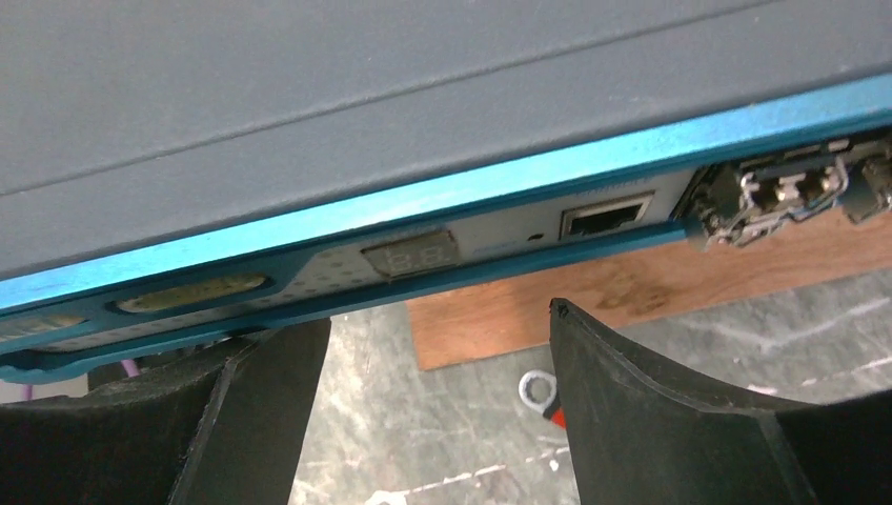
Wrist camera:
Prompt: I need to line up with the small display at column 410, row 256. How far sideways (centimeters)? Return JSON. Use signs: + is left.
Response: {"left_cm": 0.2}

